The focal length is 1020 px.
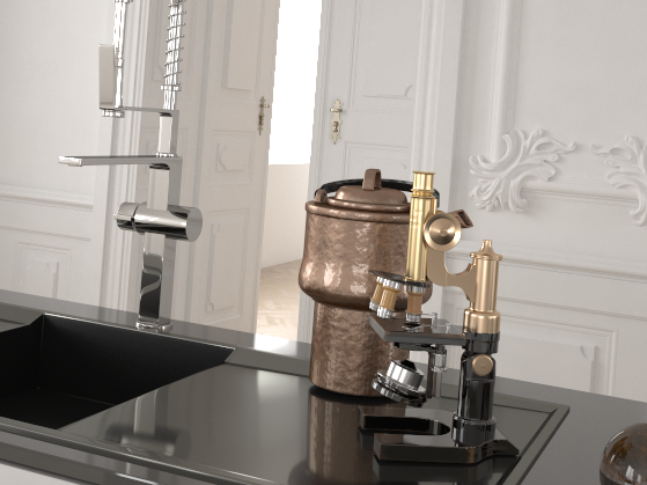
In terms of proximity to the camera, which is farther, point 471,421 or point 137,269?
point 137,269

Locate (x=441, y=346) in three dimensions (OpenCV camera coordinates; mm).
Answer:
(123, 107, 1103)

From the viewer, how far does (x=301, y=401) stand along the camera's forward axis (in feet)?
4.22

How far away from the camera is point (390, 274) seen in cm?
115

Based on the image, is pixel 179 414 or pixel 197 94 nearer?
pixel 179 414

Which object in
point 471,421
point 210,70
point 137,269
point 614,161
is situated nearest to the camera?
point 471,421

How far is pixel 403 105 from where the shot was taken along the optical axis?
14.7 ft

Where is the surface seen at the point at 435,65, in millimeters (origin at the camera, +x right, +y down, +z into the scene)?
(422, -662, 3807)

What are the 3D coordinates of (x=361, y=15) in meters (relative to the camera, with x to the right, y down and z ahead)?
(0.17, -1.01, 4.52)

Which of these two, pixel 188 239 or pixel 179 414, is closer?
pixel 179 414

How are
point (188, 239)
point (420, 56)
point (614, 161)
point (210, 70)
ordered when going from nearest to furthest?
point (188, 239), point (614, 161), point (420, 56), point (210, 70)

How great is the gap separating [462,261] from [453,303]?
166 mm

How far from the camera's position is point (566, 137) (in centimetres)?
367

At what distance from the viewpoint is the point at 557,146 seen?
3.67 metres

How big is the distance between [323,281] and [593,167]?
2.56m

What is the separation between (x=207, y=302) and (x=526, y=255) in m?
1.91

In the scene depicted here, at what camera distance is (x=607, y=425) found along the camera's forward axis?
1283 millimetres

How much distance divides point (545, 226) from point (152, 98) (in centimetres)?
181

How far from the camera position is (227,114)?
504 centimetres

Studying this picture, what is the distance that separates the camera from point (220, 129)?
5010mm

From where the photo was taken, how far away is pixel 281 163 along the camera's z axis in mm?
8328

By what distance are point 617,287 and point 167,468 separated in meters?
2.88

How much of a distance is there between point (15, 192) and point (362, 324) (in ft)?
11.7
